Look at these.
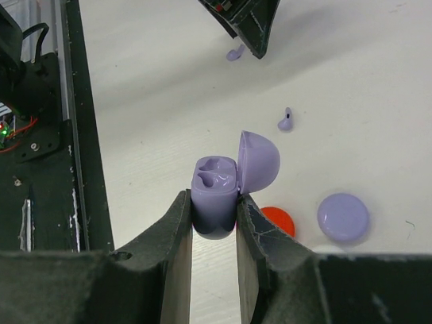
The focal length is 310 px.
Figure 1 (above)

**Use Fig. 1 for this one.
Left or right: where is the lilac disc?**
Right.

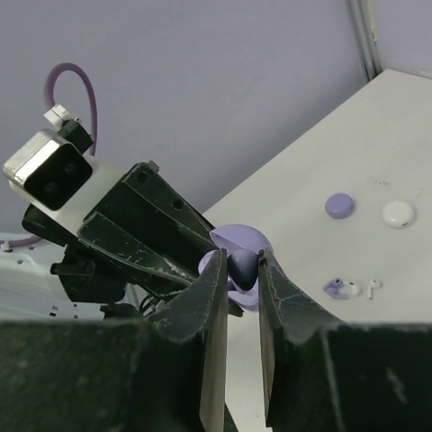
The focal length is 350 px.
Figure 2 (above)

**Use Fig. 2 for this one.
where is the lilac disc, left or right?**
Right.

